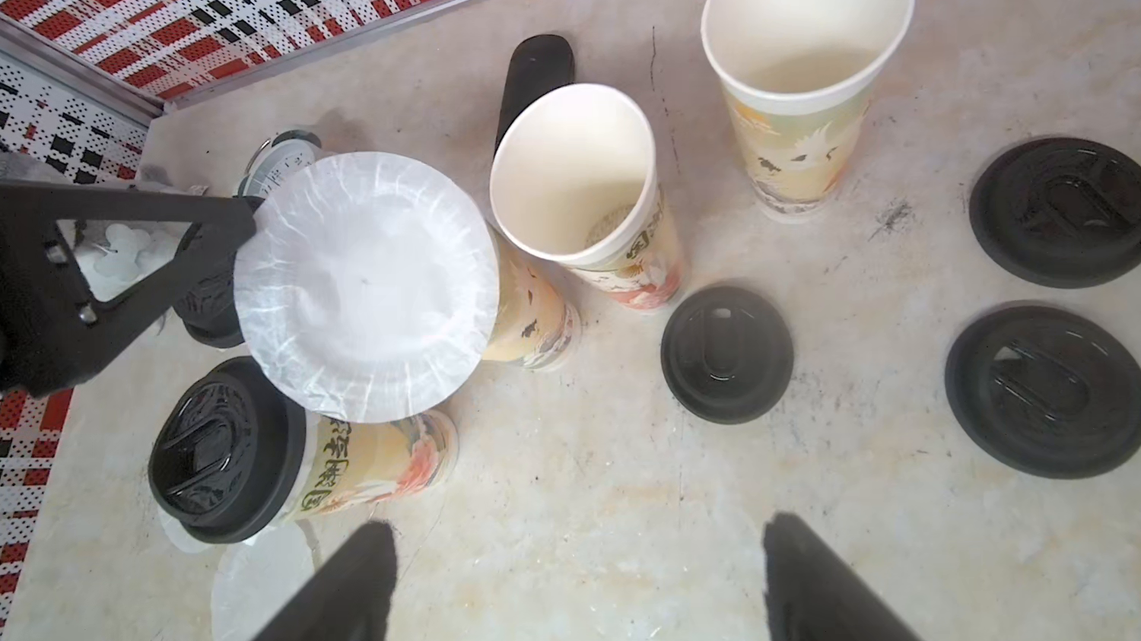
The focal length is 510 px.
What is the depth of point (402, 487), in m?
0.369
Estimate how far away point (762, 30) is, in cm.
27.3
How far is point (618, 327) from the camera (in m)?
0.401
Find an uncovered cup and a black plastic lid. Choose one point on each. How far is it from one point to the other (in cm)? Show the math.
Uncovered cup: at (808, 6), depth ≈ 26.2 cm
Black plastic lid: at (727, 354), depth ≈ 34.8 cm
Offset across the image ≈ 17.9 cm
Depth offset = 34.8 - 26.2 = 8.6 cm
Straight-line distance = √(offset across the image² + depth offset²) = √(17.9² + 8.6²) = 19.9 cm
